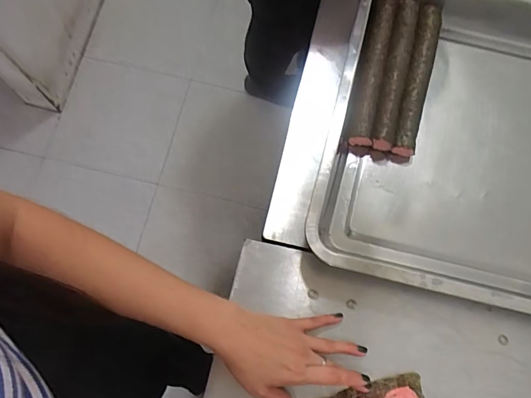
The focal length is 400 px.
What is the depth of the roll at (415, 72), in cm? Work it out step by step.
Endpoints: (434, 3), (401, 159)
Actual span ≈ 19.8 cm
Span in pixels = √((434 − 401)² + (159 − 3)²) = 159 px
Depth = focal length × actual span ÷ span in pixels = 400 × 19.8 ÷ 159 = 49.8 cm
